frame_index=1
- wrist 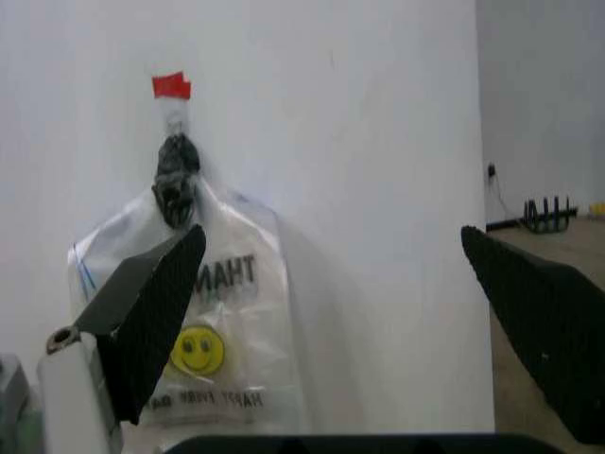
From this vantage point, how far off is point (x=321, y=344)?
From where the picture was taken, point (x=321, y=344) is about 53.3 centimetres away.

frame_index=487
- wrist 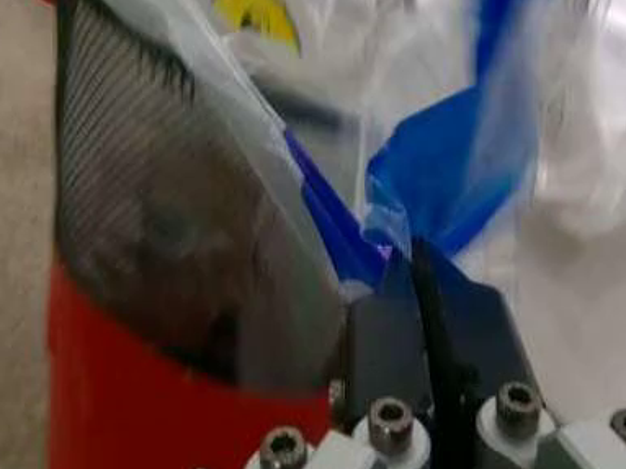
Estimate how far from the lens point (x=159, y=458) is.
Relative to the camera, point (x=159, y=458) sits at a depth of 26.9 centimetres.

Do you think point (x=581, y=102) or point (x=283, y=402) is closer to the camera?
Weighing point (x=581, y=102) against point (x=283, y=402) for camera distance, the nearer is point (x=283, y=402).

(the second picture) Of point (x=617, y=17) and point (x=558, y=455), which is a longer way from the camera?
Of point (x=617, y=17) and point (x=558, y=455), the more remote from the camera is point (x=617, y=17).

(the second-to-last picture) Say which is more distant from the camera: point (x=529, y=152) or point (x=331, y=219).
Of point (x=529, y=152) and point (x=331, y=219), the one farther from the camera is point (x=529, y=152).

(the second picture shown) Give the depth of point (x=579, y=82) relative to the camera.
The depth of point (x=579, y=82) is 39.0 centimetres.

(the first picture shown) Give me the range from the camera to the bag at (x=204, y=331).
The bag at (x=204, y=331) sits 47.2 centimetres from the camera.

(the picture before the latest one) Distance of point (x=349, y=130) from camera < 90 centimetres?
Yes.

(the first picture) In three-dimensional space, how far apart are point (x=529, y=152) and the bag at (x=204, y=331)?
The straight-line distance between point (x=529, y=152) and the bag at (x=204, y=331) is 273.6 centimetres.

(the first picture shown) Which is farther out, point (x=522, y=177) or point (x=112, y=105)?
Given point (x=522, y=177) and point (x=112, y=105), the farther one from the lens is point (x=522, y=177).

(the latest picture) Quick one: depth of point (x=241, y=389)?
The range from the camera to point (x=241, y=389) is 24.9 centimetres.

